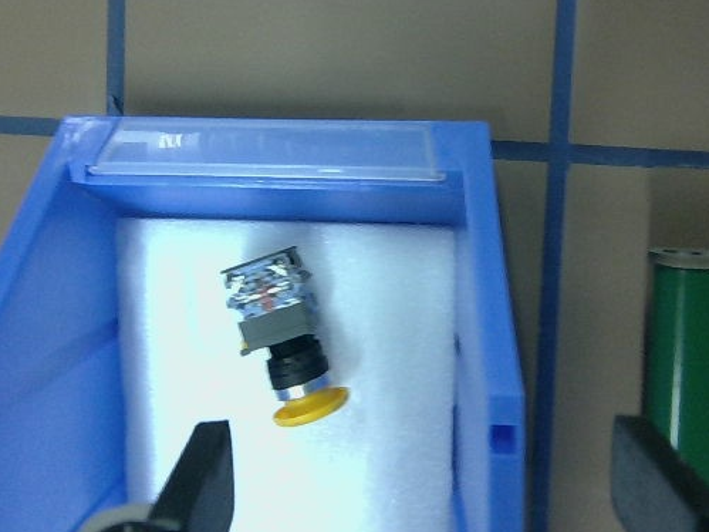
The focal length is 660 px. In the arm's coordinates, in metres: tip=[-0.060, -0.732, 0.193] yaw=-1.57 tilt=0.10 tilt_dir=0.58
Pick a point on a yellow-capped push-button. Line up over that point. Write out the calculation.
Yellow-capped push-button: at (280, 343)
Where the gripper would land: (413, 306)
Offset right in the image ≈ -0.062 m
Offset up in the image ≈ -0.011 m
Image right, in the arm's axes = (cos(yaw), sin(yaw)) = (cos(-1.57), sin(-1.57)) = (0.001, -1.000)
Image up, in the arm's axes = (-sin(yaw), cos(yaw)) = (1.000, 0.001)
Move = offset right × image right + offset up × image up = -0.062 × (0.001, -1.000) + (-0.011) × (1.000, 0.001) = (-0.011, 0.062) m
New position = tip + move = (-0.060, -0.732) + (-0.011, 0.062) = (-0.071, -0.670) m
Distance to move = √((-0.011)² + 0.062²) = 0.063 m
Lined up before the move (within 0.02 m)? 0.063 ≥ 0.02, so no
